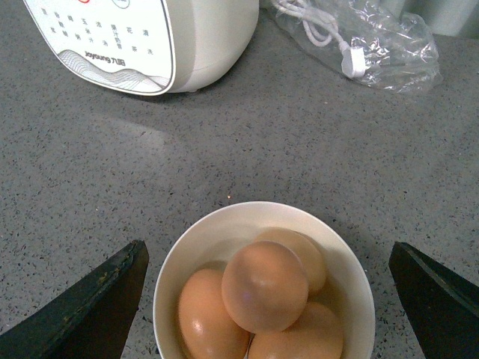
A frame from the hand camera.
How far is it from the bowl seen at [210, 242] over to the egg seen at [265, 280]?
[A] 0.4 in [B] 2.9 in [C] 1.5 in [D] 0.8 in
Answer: B
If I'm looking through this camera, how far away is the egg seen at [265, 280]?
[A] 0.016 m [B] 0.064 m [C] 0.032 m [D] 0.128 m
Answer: D
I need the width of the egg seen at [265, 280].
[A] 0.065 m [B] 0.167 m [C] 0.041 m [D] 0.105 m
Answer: C
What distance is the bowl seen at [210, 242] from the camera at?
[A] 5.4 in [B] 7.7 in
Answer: B
